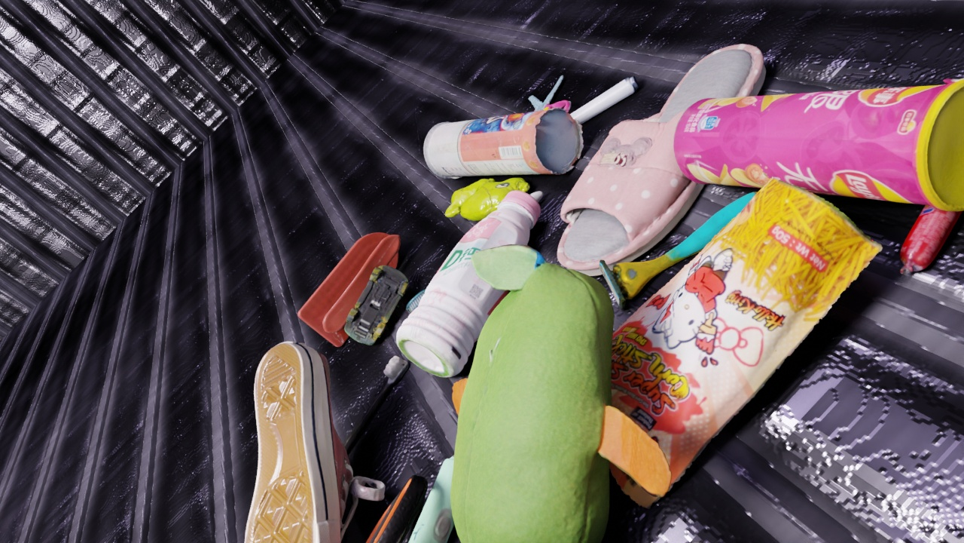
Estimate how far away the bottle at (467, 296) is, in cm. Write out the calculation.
Opposite edges: (519, 191), (421, 369)
Actual size parallel to the image plane ~ 19.3 cm
Apparent size = sqrt((519 - 421)**2 + (369 - 191)**2) = 203 px
Focal length ~ 690 px
Distance from the camera = focal length * actual size / apparent size = 690 * 19.3 / 203 = 65.6 cm
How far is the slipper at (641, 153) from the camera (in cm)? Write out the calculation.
Opposite edges: (742, 43), (588, 275)
Actual size parallel to the image plane ~ 24.8 cm
Apparent size = sqrt((742 - 588)**2 + (275 - 43)**2) = 278 px
Distance from the camera = focal length * actual size / apparent size = 690 * 24.8 / 278 = 61.6 cm
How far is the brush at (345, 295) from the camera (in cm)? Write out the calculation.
Opposite edges: (393, 234), (316, 333)
Actual size parallel to the image plane ~ 14.7 cm
Apparent size = sqrt((393 - 316)**2 + (333 - 234)**2) = 125 px
Distance from the camera = focal length * actual size / apparent size = 690 * 14.7 / 125 = 81.1 cm
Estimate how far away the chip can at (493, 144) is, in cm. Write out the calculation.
Opposite edges: (425, 161), (581, 133)
Actual size parallel to the image plane ~ 18.4 cm
Apparent size = sqrt((581 - 425)**2 + (161 - 133)**2) = 158 px
Distance from the camera = focal length * actual size / apparent size = 690 * 18.4 / 158 = 80.4 cm
